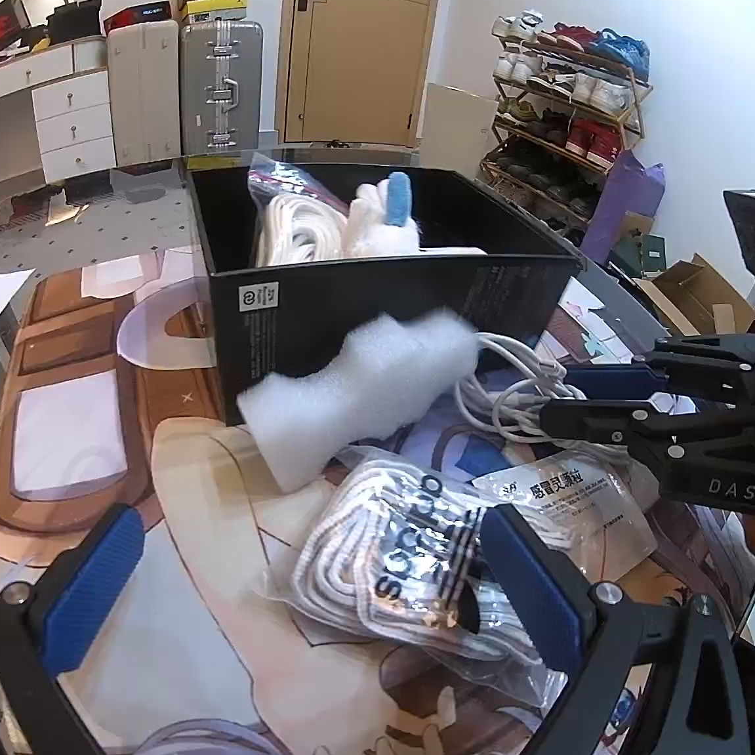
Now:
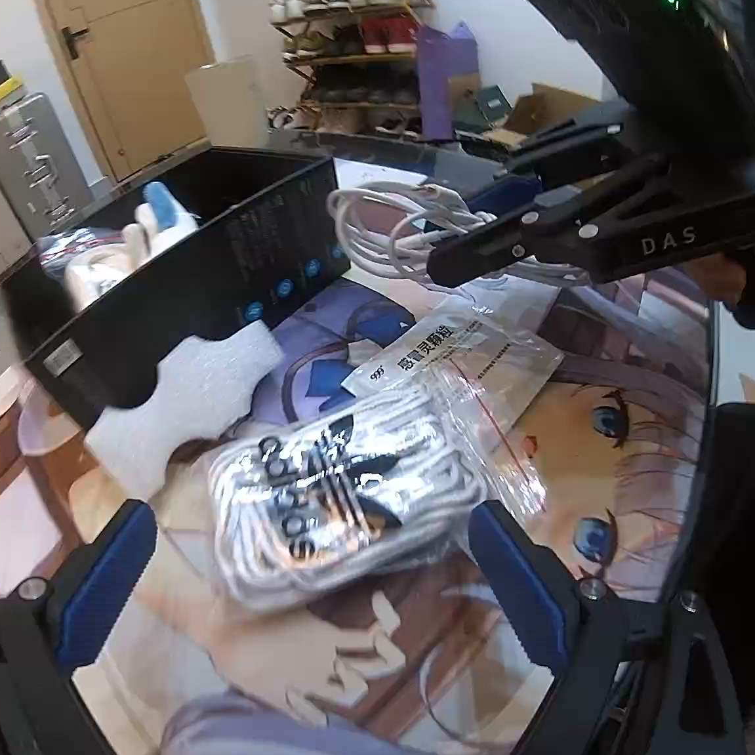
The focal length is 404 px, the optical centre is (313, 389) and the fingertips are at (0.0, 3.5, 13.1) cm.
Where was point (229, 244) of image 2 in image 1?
[469, 287]
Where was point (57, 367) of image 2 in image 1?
[247, 302]
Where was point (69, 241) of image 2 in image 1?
[284, 175]
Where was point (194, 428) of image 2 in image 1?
[369, 428]
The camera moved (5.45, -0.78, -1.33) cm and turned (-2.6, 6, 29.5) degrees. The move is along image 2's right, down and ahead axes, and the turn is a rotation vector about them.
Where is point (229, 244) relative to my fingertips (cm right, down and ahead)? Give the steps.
Same point in image 1: (469, 287)
Lens distortion: too large to triangulate
Estimated depth ~ 16.7 cm
Right of the camera ~ -3.7 cm
Down from the camera ~ -6.4 cm
Offset = (right, down, depth) - fingertips = (-3.7, -6.4, 16.7) - (0.0, 3.5, 13.1) = (-3.7, -9.9, 3.6) cm
Would the fingertips close on that exact spot? no
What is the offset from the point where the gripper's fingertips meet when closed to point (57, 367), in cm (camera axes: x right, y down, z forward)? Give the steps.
Same point in image 1: (247, 302)
Lens distortion: too large to triangulate
Estimated depth ~ 13.3 cm
Right of the camera ~ -9.9 cm
Down from the camera ~ -0.9 cm
Offset = (right, down, depth) - fingertips = (-9.9, -0.9, 13.3) - (0.0, 3.5, 13.1) = (-9.9, -4.4, 0.2) cm
Would the fingertips close on that exact spot? no
